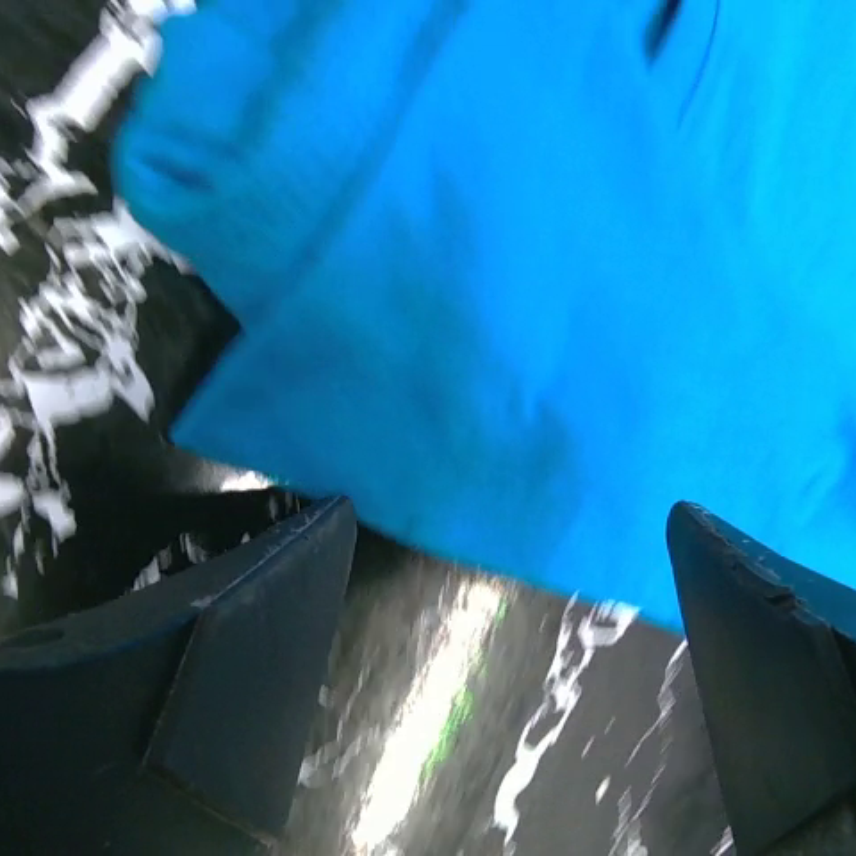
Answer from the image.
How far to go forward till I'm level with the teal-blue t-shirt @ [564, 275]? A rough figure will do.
approximately 6 centimetres
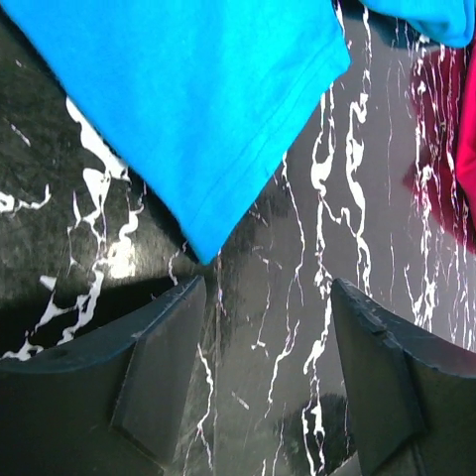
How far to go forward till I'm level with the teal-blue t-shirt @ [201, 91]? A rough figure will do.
approximately 6 centimetres
